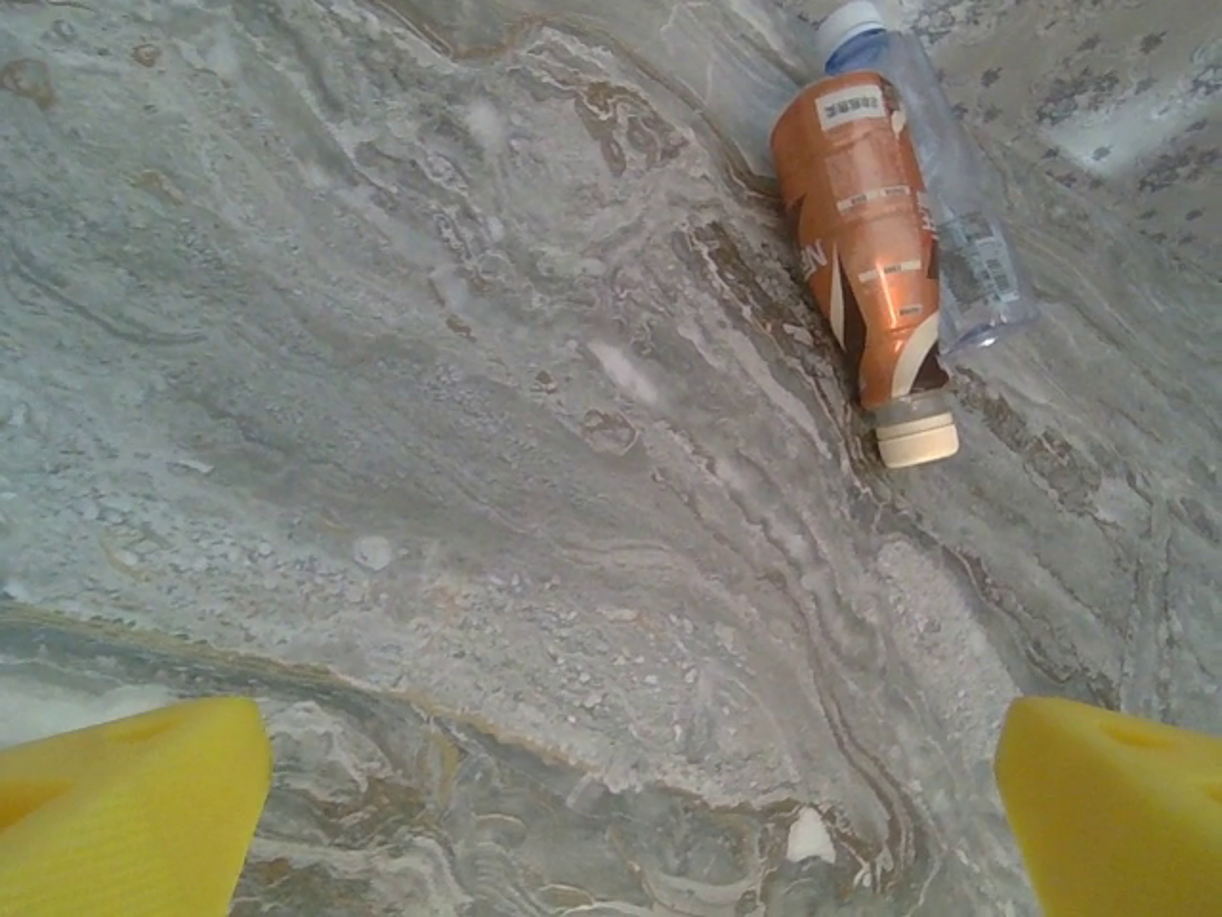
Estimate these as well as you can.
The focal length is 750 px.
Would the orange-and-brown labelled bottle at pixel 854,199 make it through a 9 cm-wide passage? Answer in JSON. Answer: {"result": true}
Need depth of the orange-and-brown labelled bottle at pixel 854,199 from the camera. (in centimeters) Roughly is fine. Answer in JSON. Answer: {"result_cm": 31}
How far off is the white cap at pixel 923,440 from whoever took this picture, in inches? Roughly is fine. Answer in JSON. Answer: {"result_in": 12}
